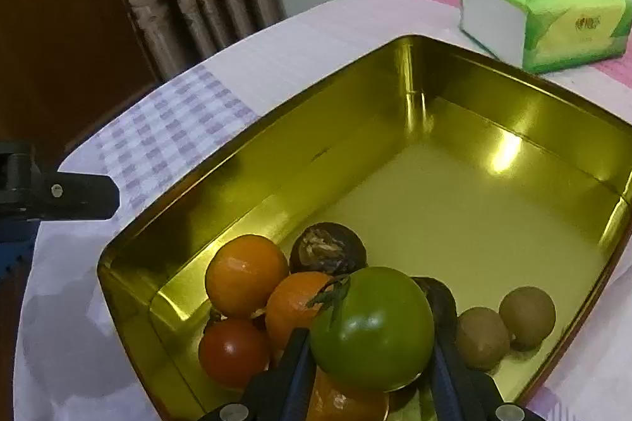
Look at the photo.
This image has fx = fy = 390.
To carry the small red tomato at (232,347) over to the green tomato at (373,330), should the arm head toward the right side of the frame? Yes
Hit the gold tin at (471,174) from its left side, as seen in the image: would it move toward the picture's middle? No
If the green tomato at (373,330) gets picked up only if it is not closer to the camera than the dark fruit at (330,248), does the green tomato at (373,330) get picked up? No
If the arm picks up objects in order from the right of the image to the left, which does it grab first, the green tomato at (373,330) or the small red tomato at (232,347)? The green tomato
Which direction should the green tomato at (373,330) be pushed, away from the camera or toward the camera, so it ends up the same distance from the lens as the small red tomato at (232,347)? Away from the camera
